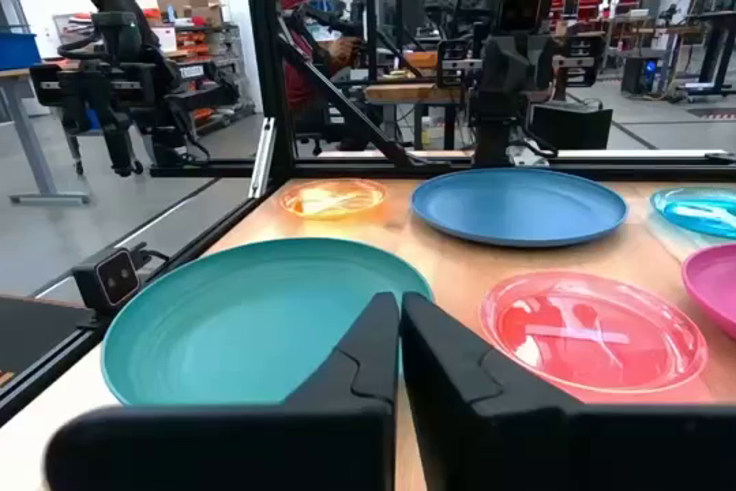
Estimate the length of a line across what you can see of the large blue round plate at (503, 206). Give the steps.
Actual size: about 25.2 cm
Edge pixels: (413, 207), (626, 207)
Size in the image = 626 - 413 = 213 px
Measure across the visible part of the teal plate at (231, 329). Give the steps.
Actual size: about 24.7 cm
Edge pixels: (104, 375), (415, 272)
Size in the image = sqrt((415 - 104)^2 + (375 - 272)^2) = 328 px
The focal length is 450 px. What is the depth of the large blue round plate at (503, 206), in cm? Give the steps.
Depth = focal length * actual size / size in the image = 450 * 25.2 / 213 = 53.2 cm
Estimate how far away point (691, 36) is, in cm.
453.7
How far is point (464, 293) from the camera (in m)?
0.420
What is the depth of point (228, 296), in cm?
42.8
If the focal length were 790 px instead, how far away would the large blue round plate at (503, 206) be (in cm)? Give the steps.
Depth = focal length * actual size / size in the image = 790 * 25.2 / 213 = 93.5 cm
